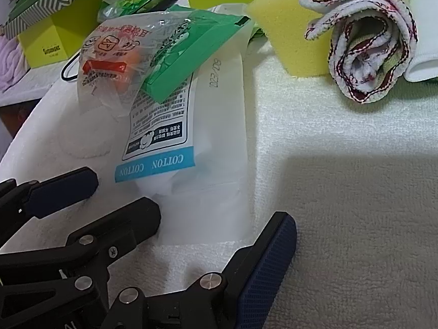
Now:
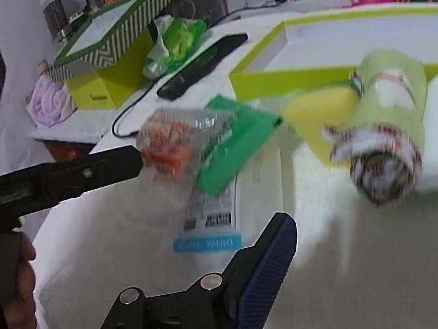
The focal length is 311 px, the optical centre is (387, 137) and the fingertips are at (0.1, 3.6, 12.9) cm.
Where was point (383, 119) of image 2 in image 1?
out of view
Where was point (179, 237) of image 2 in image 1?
[121, 162]
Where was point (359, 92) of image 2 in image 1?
out of view
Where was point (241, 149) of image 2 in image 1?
[197, 50]
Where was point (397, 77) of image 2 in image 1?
out of view
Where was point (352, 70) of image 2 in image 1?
out of view
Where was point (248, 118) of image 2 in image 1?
[207, 21]
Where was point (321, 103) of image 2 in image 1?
out of view
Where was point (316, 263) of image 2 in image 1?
[286, 178]
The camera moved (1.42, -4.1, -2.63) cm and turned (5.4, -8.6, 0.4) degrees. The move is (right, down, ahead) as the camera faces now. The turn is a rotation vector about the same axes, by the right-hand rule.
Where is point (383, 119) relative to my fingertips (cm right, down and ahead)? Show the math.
In image 1: out of view, so can't triangulate
Depth ~ 14.4 cm
Right of the camera = (x - centre x) * depth / focal length = (383 - 387) * 14.4 / 311 = -0.2 cm
Down from the camera = (y - centre y) * depth / focal length = (119 - 137) * 14.4 / 311 = -0.8 cm
Offset = (right, down, depth) - fingertips = (-0.2, -0.8, 14.4) - (0.1, 3.6, 12.9) = (-0.3, -4.4, 1.5) cm
Between the fingers? no
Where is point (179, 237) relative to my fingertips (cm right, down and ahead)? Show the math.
In image 1: (121, 162)
Lens distortion: too large to triangulate
Depth ~ 16.8 cm
Right of the camera ~ -14.2 cm
Down from the camera ~ 6.8 cm
Offset = (right, down, depth) - fingertips = (-14.2, 6.8, 16.8) - (0.1, 3.6, 12.9) = (-14.3, 3.2, 3.9) cm
Between the fingers? no
